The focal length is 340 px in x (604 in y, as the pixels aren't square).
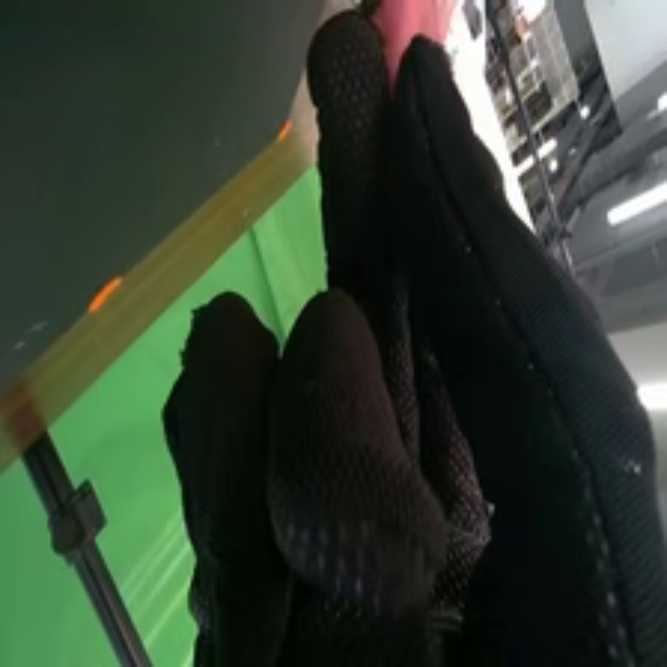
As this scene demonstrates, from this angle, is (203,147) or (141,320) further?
(141,320)

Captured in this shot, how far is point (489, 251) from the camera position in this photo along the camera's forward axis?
2.49 inches

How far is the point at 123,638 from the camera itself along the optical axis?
0.323 m

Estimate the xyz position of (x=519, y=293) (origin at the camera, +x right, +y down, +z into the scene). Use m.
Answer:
(0.033, -0.004, 0.061)

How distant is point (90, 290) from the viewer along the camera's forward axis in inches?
8.08

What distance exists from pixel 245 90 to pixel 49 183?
0.105 meters

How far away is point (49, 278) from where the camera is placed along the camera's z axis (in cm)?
16.7

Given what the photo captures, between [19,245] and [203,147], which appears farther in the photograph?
[203,147]

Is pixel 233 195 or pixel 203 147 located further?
pixel 233 195

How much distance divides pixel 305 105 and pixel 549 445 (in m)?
0.272

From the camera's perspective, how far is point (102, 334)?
265mm

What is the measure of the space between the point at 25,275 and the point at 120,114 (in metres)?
0.065

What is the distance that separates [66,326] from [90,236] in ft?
0.196

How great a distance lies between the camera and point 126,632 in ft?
1.065

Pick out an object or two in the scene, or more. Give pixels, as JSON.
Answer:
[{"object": "pink flower", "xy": [412, 22]}]

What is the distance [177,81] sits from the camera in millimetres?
153

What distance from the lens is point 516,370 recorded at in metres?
0.061

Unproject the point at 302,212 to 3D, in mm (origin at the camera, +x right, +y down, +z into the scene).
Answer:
(-141, -271, 1372)
